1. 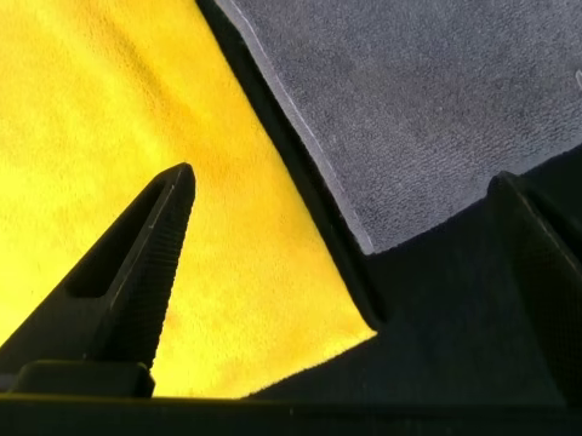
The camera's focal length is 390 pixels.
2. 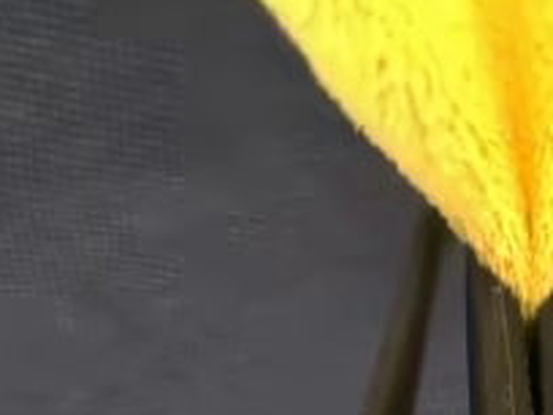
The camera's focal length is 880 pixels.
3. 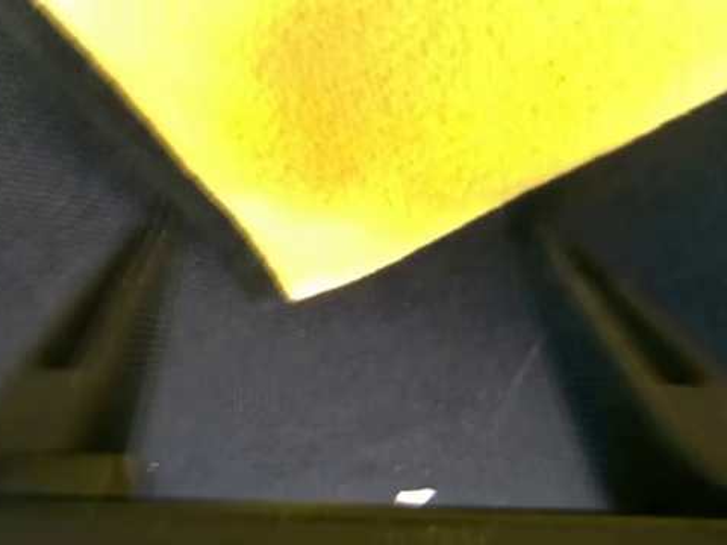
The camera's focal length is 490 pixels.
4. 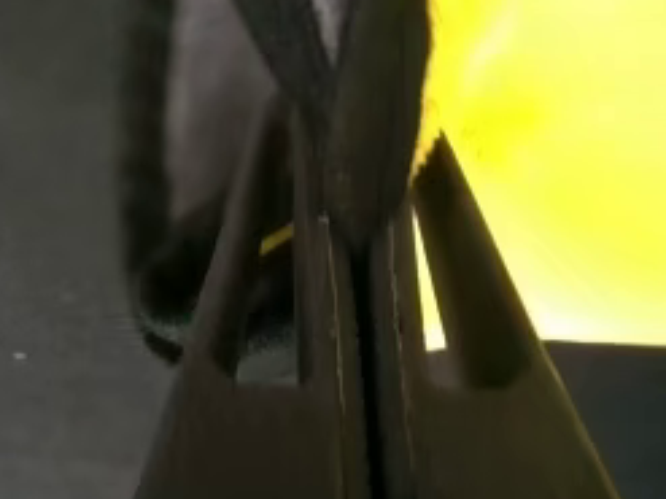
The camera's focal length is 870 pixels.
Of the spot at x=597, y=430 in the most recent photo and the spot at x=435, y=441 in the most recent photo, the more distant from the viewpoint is the spot at x=597, y=430 in the most recent photo.
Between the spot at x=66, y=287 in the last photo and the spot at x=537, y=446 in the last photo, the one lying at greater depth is the spot at x=66, y=287 in the last photo.
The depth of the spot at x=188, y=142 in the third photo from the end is 14 centimeters.
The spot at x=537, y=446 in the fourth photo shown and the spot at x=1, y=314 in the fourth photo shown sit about 16 centimeters from each other.
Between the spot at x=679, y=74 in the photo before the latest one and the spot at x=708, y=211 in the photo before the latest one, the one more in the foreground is the spot at x=679, y=74 in the photo before the latest one.
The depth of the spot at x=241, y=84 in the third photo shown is 10 centimeters.
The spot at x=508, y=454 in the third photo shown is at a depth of 18 centimeters.
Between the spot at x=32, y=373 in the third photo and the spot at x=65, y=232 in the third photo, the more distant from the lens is the spot at x=65, y=232 in the third photo.
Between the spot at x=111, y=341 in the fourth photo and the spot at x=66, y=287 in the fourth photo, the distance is 2 centimeters.
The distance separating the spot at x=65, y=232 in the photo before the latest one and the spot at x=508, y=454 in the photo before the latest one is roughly 16 centimeters.
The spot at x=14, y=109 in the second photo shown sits 15 centimeters from the camera.
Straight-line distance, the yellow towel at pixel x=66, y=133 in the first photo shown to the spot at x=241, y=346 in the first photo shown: 14 centimeters.
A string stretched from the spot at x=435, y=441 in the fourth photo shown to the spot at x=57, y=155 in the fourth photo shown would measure 13 centimeters.
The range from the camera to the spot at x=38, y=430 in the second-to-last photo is 6 centimeters.
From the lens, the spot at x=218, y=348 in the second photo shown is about 17 centimeters away.
